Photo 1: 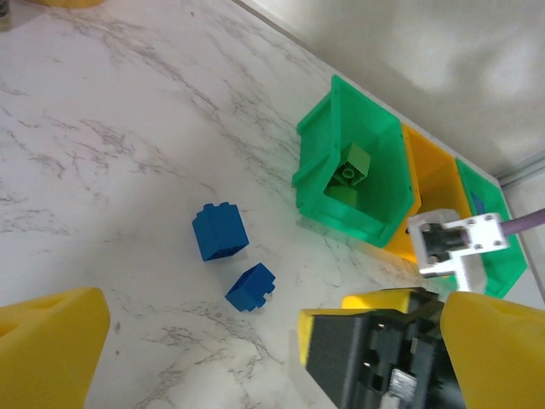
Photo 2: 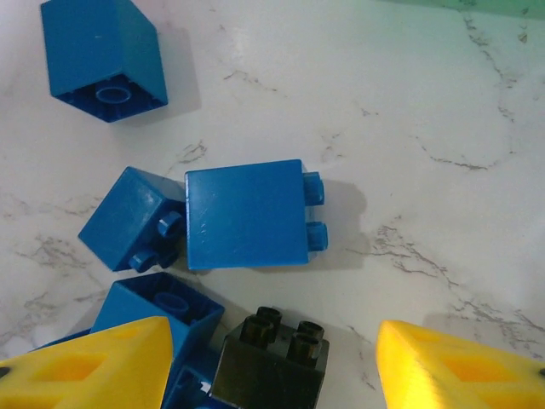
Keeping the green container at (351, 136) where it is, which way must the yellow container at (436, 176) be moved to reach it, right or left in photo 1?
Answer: left
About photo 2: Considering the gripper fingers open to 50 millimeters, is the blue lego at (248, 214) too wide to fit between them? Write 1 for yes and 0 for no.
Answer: 0
